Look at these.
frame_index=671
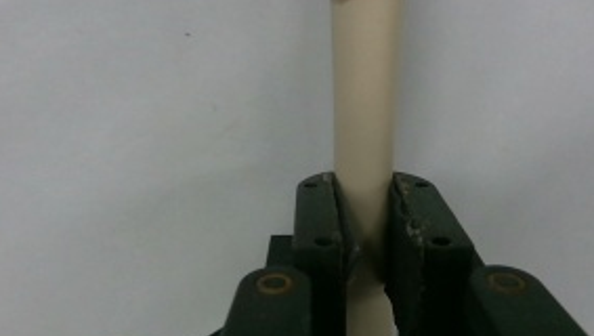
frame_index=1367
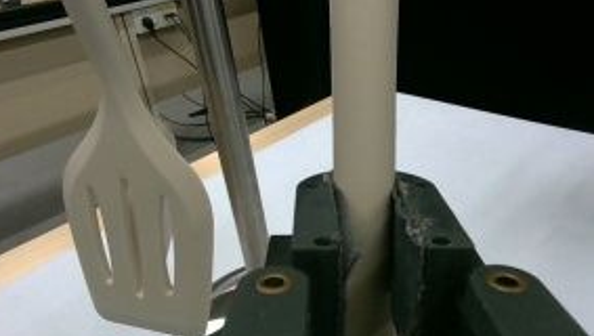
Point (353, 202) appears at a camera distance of 9.8 cm.
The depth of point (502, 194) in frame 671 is 12.6 cm.
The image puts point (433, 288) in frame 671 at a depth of 7.4 cm.
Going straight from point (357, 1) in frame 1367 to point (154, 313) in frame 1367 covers 17.5 cm.
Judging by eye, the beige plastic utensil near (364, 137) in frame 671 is 9.4 cm from the camera.
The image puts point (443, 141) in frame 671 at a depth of 12.7 cm.
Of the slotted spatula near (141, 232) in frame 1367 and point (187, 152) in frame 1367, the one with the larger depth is point (187, 152) in frame 1367.
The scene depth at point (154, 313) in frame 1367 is 21.1 cm.
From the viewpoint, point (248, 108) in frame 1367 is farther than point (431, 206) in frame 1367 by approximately 213.1 cm.
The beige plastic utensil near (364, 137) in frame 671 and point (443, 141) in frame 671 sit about 4.3 cm from each other.
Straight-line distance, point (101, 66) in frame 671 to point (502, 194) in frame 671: 11.8 cm.
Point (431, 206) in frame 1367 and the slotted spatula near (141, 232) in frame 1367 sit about 14.4 cm from each other.
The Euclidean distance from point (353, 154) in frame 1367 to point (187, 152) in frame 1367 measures 207.3 cm.
